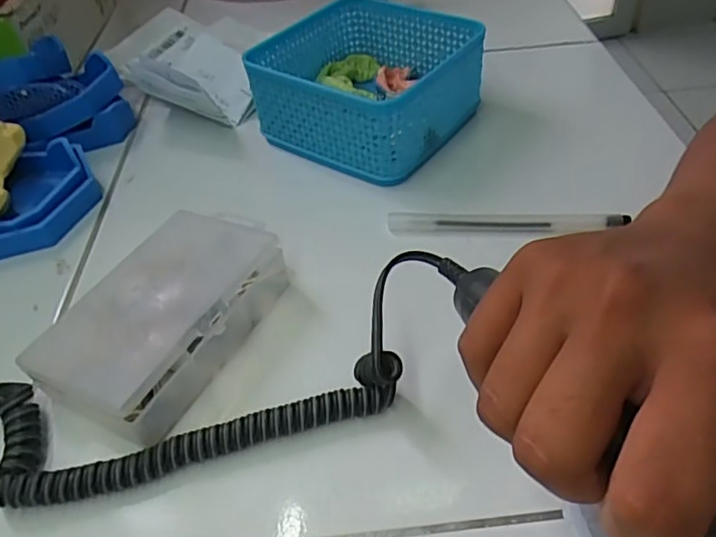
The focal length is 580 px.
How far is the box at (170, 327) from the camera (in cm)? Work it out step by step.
Edge pixels: (259, 227), (75, 412)
Physical span ≈ 13.2 cm
Span in the image = √((259 - 75)² + (412 - 227)²) = 261 px
Depth = focal length · physical span / span in the image = 580 · 13.2 / 261 = 29.3 cm
